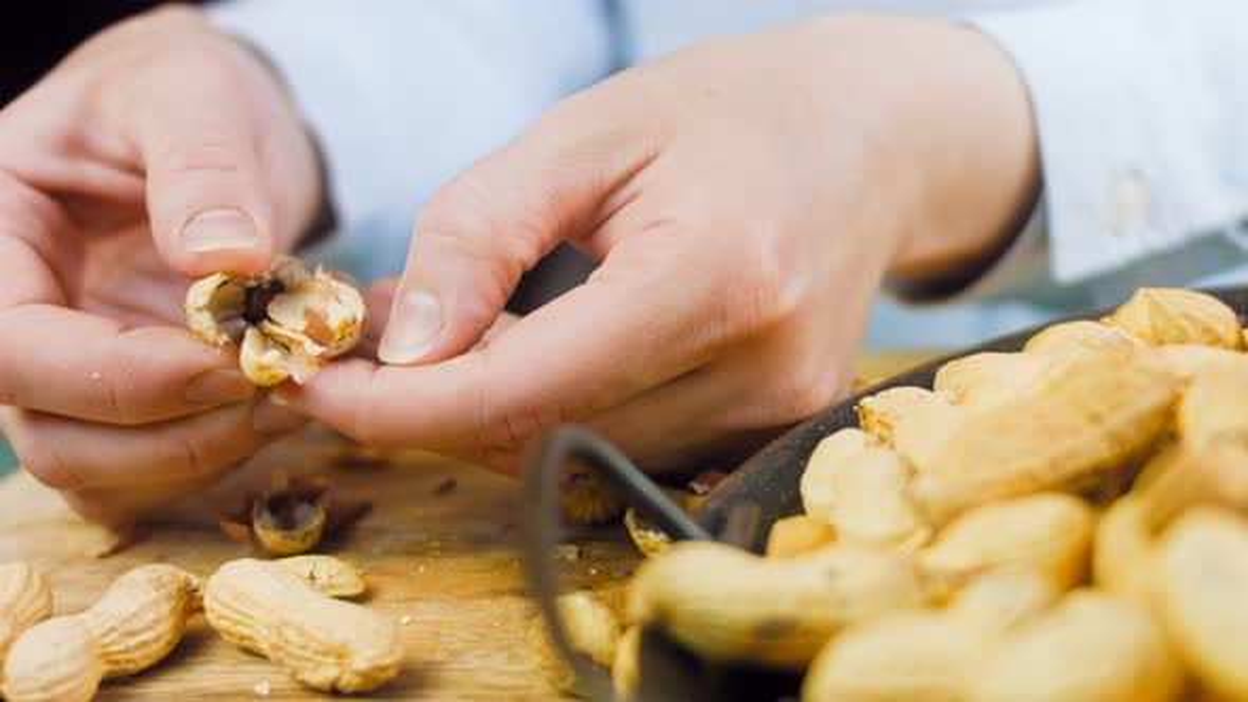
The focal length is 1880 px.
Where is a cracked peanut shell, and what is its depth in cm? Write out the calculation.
Position in the image: (278, 320)
Edge pixels: (187, 311), (364, 326)
Size in the image = √((364 - 187)² + (326 - 311)²) = 178 px
Actual size ≈ 3.1 cm
Distance from the camera = focal length × actual size / size in the image = 1880 × 3.1 / 178 = 32.7 cm
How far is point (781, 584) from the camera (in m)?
0.235
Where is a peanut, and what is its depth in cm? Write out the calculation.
Position in the image: (766, 599)
Edge pixels: (629, 605), (925, 593)
Size in the image = √((925 - 629)² + (605 - 593)²) = 296 px
Actual size ≈ 3.7 cm
Distance from the camera = focal length × actual size / size in the image = 1880 × 3.7 / 296 = 23.5 cm
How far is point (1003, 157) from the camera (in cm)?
41.5
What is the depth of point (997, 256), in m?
0.435
